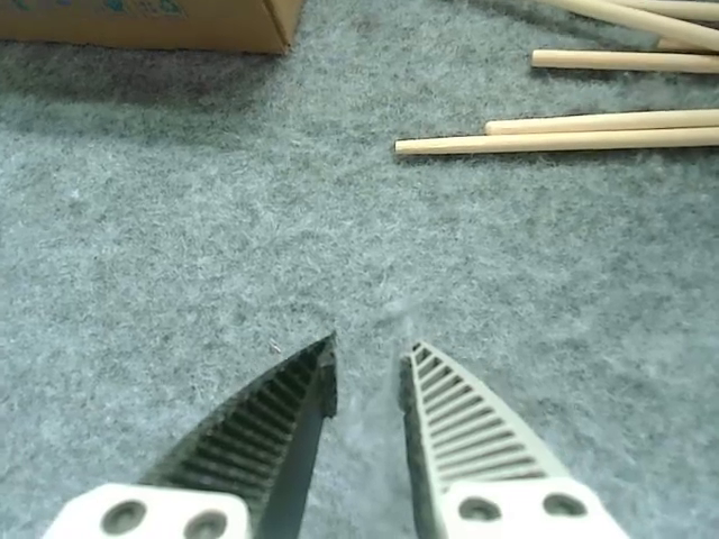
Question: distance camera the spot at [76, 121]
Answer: 20.6 cm

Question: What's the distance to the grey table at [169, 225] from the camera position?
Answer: 18.6 cm

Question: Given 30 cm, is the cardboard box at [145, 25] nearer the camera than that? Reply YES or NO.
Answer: YES

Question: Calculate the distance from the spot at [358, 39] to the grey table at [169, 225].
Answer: 10.0 cm

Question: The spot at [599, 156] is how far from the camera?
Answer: 16.6 cm

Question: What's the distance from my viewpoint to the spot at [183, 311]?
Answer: 17.5 cm

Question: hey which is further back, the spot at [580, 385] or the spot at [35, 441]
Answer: the spot at [35, 441]

